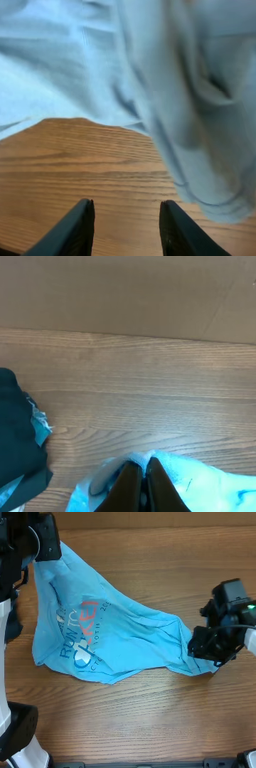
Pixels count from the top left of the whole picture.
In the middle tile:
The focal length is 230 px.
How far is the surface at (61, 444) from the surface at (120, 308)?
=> 32.7 centimetres
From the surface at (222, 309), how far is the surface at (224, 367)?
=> 15.2 centimetres
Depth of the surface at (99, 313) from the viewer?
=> 54.5 centimetres
